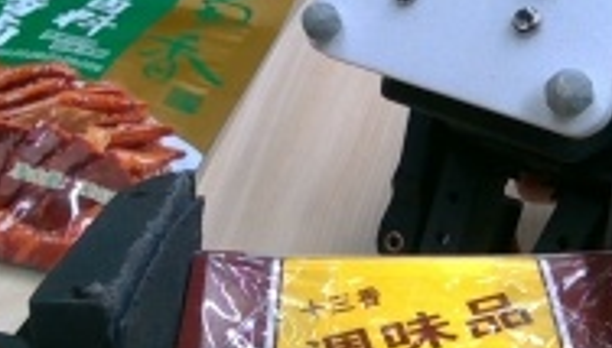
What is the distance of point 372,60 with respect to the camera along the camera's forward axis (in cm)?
12.0

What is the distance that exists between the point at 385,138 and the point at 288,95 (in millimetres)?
51

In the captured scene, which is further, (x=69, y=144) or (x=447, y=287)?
(x=69, y=144)

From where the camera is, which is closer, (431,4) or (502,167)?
(431,4)

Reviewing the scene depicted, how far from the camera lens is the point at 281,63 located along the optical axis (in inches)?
13.44

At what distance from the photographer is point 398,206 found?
175mm

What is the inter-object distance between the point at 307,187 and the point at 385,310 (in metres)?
0.202

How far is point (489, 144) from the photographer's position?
0.542ft

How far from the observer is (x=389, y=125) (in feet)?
1.010

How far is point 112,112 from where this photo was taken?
301 millimetres

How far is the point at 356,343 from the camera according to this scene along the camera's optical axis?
0.247 ft

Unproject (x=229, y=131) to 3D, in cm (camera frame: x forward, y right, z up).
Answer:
(30.4, -3.2, 1.8)

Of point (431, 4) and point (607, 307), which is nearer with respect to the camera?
point (607, 307)

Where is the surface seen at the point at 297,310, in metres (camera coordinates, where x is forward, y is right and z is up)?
(0.079, -0.001, -0.015)

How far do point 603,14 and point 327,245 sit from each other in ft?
0.545

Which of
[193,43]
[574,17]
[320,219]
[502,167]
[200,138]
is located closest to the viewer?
[574,17]

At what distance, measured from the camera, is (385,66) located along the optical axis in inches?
4.66

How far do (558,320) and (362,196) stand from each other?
0.198m

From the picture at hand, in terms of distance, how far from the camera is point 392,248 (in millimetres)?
176

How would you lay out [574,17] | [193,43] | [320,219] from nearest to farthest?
1. [574,17]
2. [320,219]
3. [193,43]

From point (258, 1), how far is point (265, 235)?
16.4 cm

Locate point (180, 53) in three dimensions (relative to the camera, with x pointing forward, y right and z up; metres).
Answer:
(0.337, -0.059, 0.057)

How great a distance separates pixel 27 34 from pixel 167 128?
9.9cm
